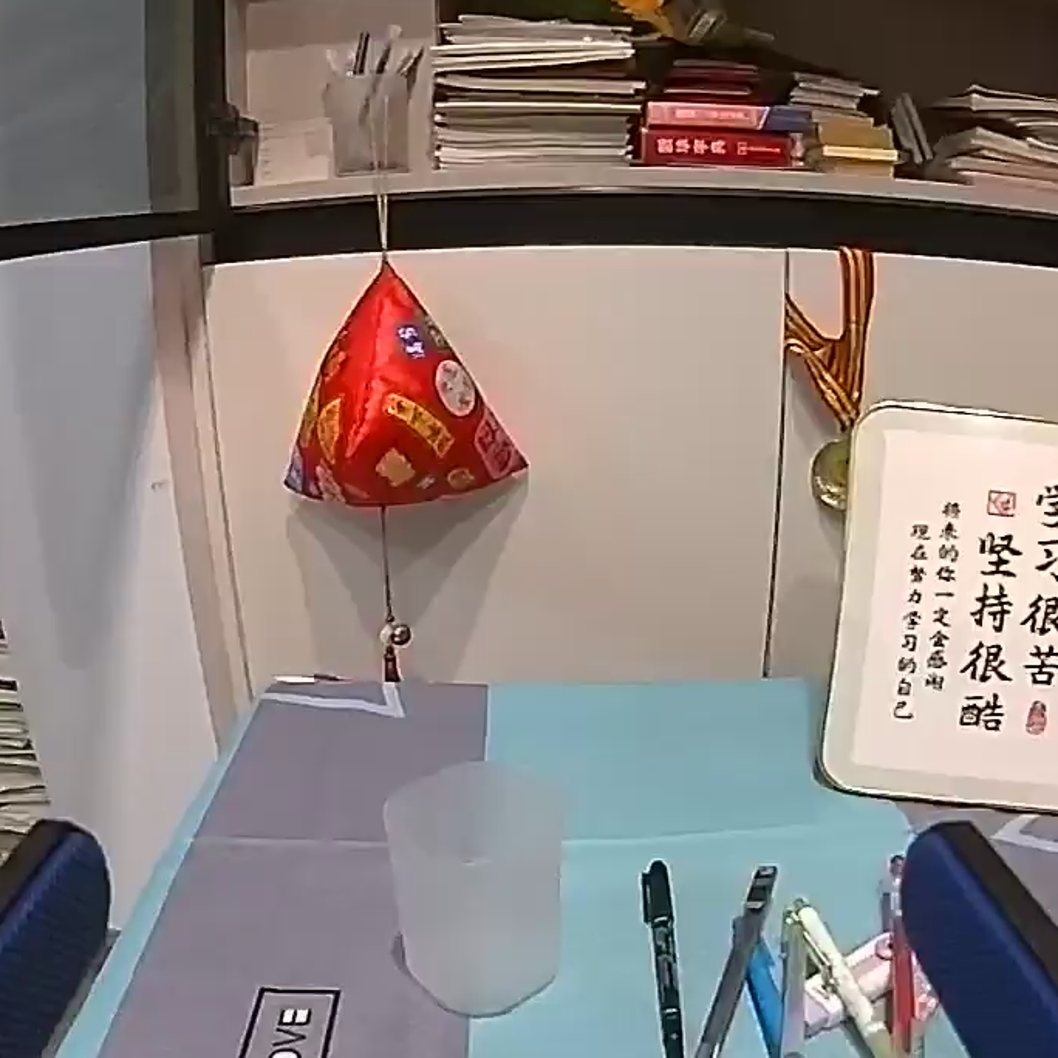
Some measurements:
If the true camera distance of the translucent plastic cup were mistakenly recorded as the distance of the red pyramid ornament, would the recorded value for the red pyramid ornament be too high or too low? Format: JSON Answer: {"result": "too low"}
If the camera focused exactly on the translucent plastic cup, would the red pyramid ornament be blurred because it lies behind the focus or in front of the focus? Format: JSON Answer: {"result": "behind the focus"}
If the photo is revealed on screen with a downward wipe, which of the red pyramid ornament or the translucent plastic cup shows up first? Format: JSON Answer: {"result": "the red pyramid ornament"}
